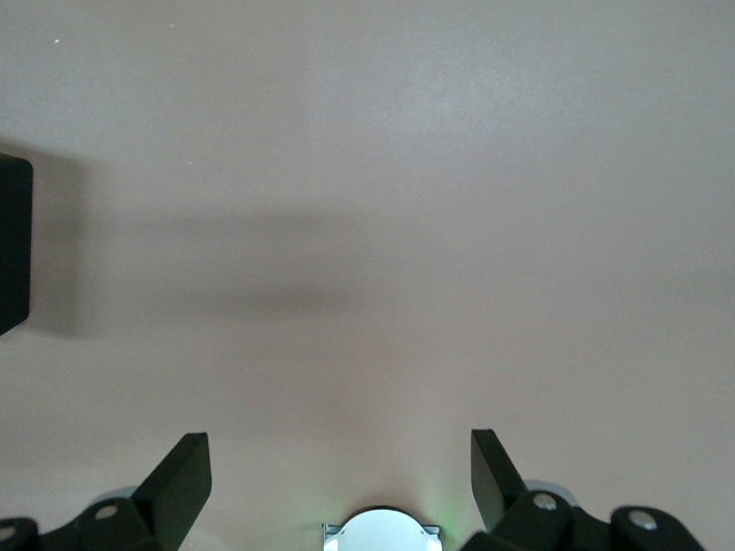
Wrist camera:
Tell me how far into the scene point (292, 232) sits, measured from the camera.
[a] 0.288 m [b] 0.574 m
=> b
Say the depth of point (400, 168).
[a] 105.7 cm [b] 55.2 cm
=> b
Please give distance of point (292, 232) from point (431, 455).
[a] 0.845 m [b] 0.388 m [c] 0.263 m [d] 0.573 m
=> b
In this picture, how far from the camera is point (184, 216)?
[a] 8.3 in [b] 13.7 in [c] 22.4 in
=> c
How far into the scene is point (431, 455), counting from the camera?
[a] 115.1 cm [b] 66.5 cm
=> b
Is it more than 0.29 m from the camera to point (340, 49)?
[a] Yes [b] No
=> a
